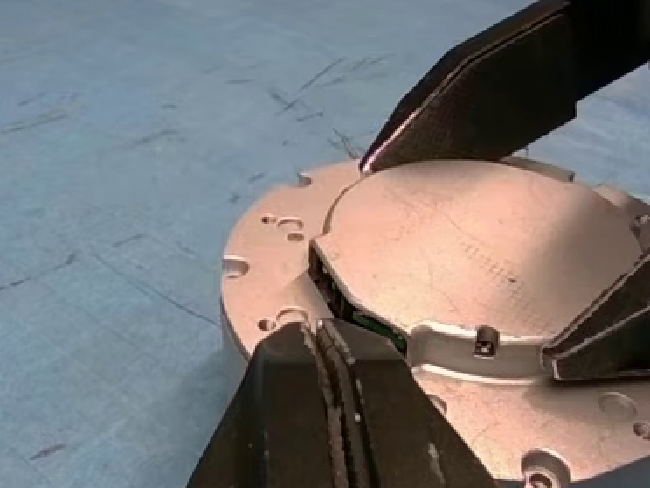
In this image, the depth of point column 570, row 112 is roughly 164 millimetres.
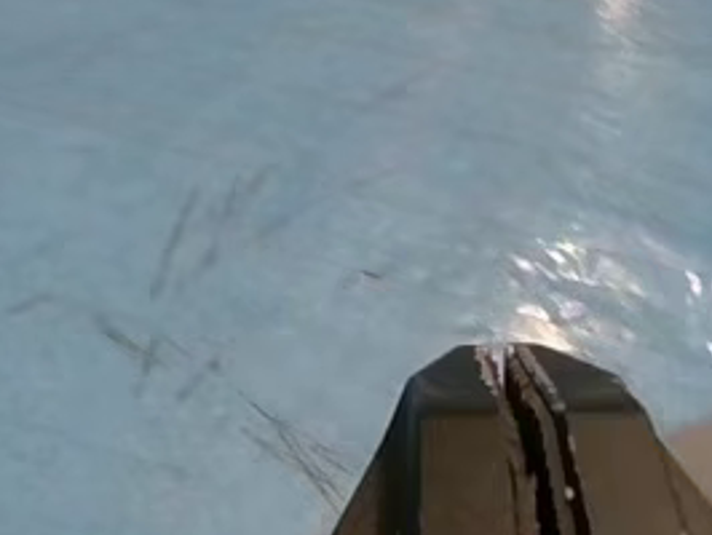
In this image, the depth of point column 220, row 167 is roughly 278 millimetres.
